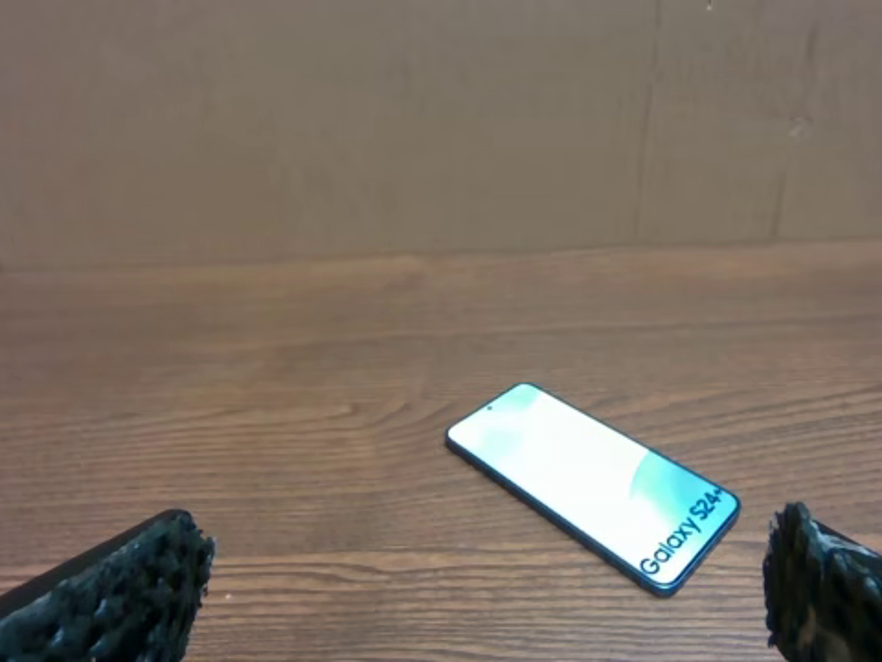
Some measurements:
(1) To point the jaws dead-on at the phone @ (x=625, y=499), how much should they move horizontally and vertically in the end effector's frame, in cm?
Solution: right by 6.9 cm and down by 14.2 cm
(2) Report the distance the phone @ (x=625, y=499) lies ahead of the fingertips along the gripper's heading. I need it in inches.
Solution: 6.7 in
